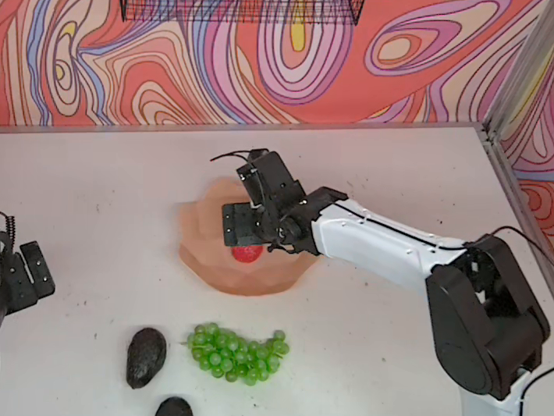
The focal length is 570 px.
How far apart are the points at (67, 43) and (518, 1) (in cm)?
85.3
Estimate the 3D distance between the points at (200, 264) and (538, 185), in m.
0.701
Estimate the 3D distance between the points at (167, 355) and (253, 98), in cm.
59.2
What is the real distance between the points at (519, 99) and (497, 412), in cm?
84.6
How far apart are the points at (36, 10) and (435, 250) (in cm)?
83.0
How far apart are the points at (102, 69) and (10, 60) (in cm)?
18.1
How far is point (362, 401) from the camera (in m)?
0.873
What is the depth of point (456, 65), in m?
1.173
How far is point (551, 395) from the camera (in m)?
0.882
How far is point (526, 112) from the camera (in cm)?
119.1
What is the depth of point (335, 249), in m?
0.682
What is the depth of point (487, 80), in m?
1.205
